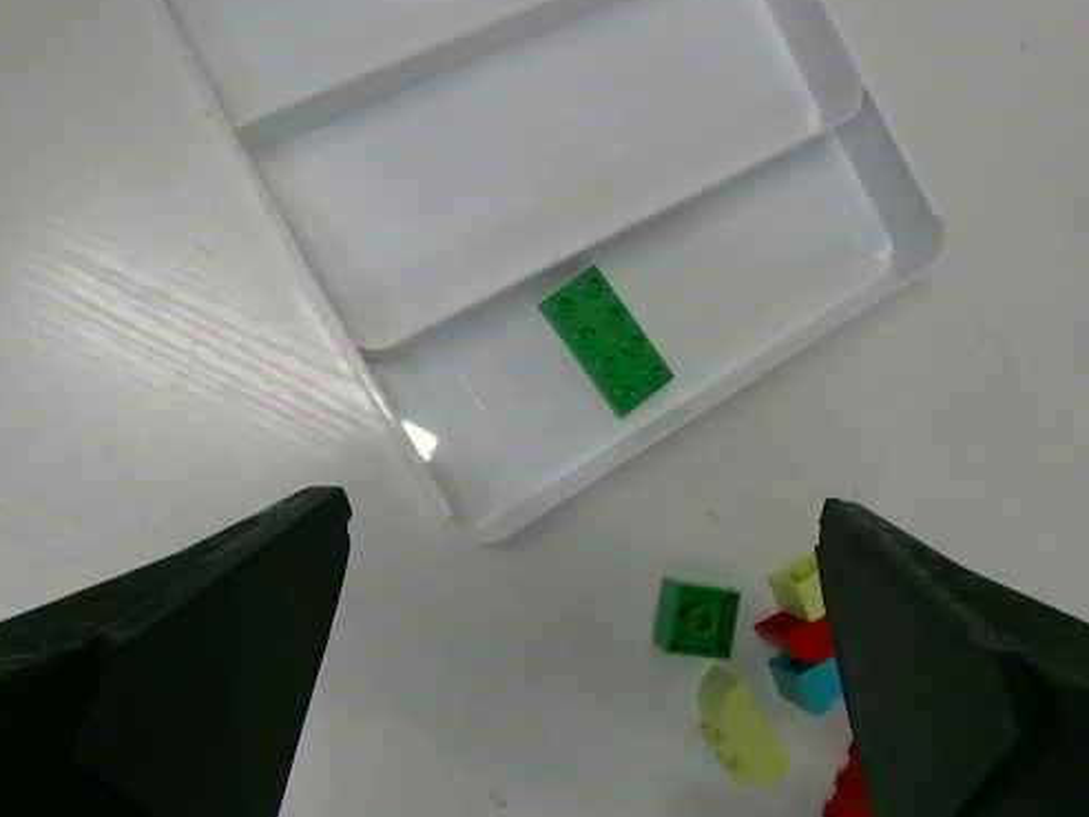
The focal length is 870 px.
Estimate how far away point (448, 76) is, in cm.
38.6
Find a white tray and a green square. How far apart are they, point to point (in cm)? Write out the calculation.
White tray: pixel (572, 34), depth ≈ 40.2 cm
Green square: pixel (696, 616), depth ≈ 39.3 cm
Offset in the image plane ≈ 27.4 cm
Depth offset = 40.2 - 39.3 = 0.9 cm
Distance = sqrt(offset in the image plane^2 + depth offset^2) = sqrt(27.4^2 + 0.9^2) = 27.4 cm
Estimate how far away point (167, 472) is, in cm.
35.1
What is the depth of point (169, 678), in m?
0.093
